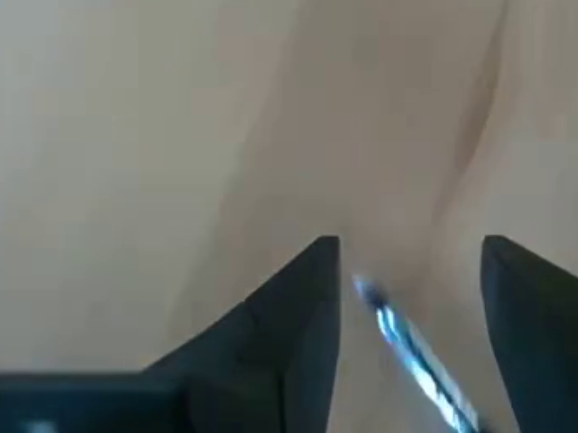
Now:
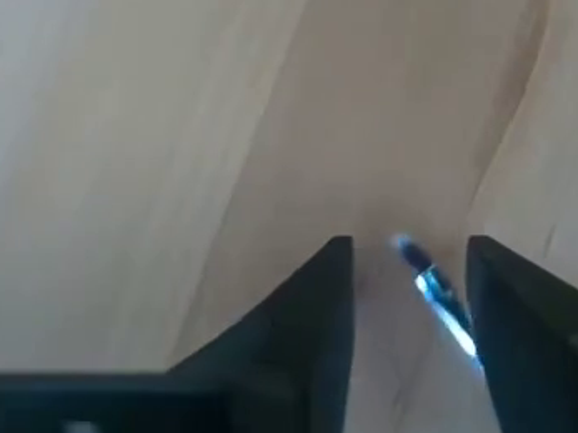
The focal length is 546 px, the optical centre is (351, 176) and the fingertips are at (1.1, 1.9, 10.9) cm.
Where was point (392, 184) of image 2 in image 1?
[363, 211]
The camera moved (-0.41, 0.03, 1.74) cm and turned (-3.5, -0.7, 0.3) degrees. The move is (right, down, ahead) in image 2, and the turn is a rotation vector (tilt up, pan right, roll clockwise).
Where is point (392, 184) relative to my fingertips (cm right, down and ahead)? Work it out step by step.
Same point in image 1: (363, 211)
Lens distortion: small
Corrected for the turn = (363, 211) rotated by (3.5, 0.7, -0.3) degrees = (370, 178)
Disparity in x = 370 - 392 = -22 px
Pixels from centre = 370 - 351 = 19 px
Depth = (focal length * move right - pixels from centre * move ahead) / disparity = (546 * (-0.41) - 19 * 1.74) / (-22) = (-223.86 - 33.06) / (-22) = -256.92 / (-22) = 11.7 cm
Right of the camera = (x - centre x) * depth / focal length = (392 - 351) * 11.7 / 546 = 0.9 cm
Down from the camera = (y - centre y) * depth / focal length = (184 - 176) * 11.7 / 546 = 0.2 cm
Offset = (right, down, depth) - fingertips = (0.9, 0.2, 11.7) - (1.1, 1.9, 10.9) = (-0.2, -1.7, 0.8) cm
If I closed now, would that point be between the fingertips? maybe
